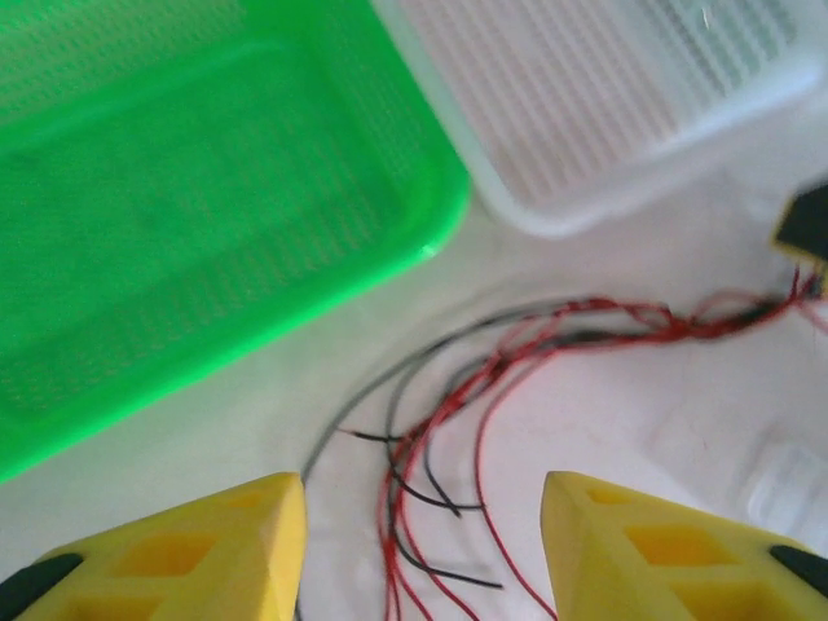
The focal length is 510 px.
Would reaching the white perforated plastic basket at (x=578, y=109) require the gripper fingertips to move farther than 7 inches in a straight line? (yes/no)

Yes.

Against the white perforated plastic basket at (x=578, y=109), is the green basket at (x=223, y=164) positioned right or left in this shot?

Left.

Quick check: if the gripper pushes 5 inches straight ahead, do the fingertips stop short of the green basket at (x=223, y=164)? (yes/no)

Yes.

